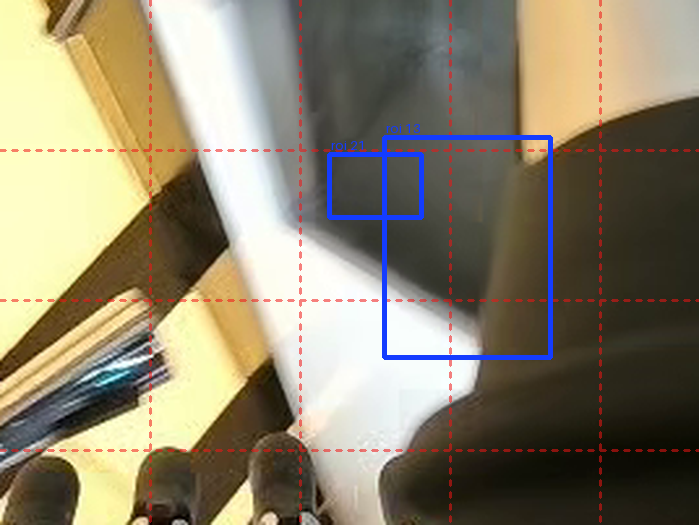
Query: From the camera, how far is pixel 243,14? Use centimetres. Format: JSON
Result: {"value_cm": 51.4}
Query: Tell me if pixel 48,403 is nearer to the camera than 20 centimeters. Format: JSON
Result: {"value": false}
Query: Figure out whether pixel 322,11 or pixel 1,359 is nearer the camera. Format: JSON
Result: {"value": "pixel 322,11"}
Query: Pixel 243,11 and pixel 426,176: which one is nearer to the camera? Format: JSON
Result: {"value": "pixel 243,11"}
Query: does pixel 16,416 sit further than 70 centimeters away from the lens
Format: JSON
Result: {"value": false}
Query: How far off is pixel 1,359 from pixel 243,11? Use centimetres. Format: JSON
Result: {"value_cm": 39.0}
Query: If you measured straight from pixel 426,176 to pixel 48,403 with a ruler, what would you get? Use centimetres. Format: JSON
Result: {"value_cm": 49.8}
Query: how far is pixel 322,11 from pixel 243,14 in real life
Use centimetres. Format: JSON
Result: {"value_cm": 6.8}
